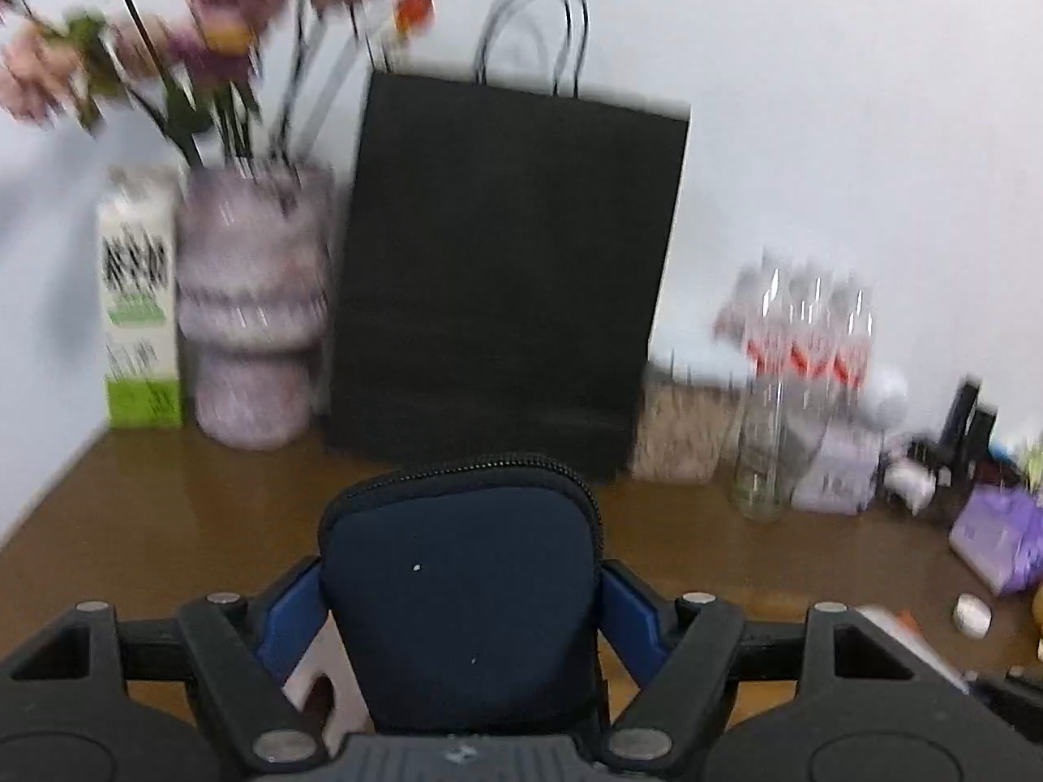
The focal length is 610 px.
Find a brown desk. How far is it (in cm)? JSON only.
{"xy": [144, 518], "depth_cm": 40.1}
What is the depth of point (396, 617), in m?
0.13
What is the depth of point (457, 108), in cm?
42.6
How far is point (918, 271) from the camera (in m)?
0.58
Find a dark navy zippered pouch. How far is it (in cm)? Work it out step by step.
Position in the image: (461, 591)
Opposite edges: (323, 600), (600, 597)
Size in the image = sqrt((600 - 323)^2 + (600 - 597)^2) = 277 px
True size: about 6.2 cm
Distance from the camera = focal length * true size / size in the image = 610 * 6.2 / 277 = 13.7 cm
